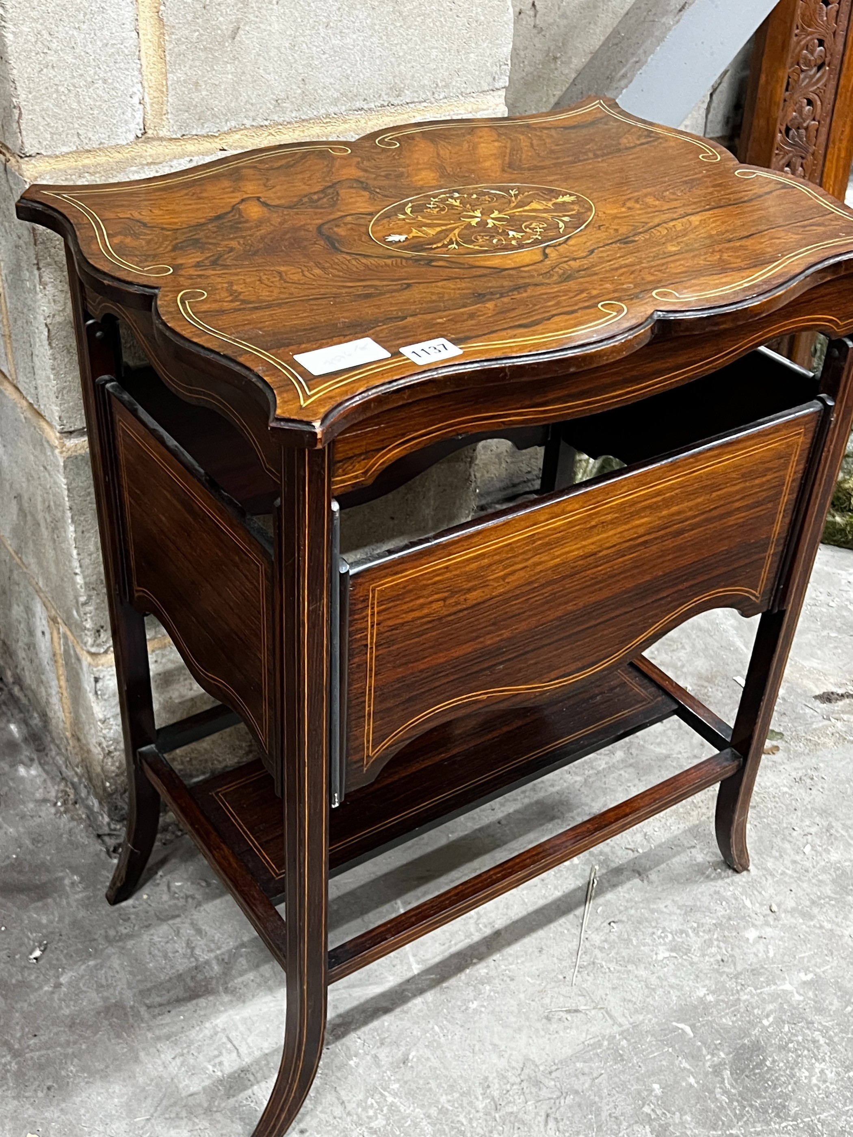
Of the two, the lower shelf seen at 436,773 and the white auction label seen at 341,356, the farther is the lower shelf.
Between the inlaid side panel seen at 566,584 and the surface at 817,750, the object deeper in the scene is the surface at 817,750.
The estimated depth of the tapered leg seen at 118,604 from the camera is 5 ft.
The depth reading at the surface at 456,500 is 6 ft.
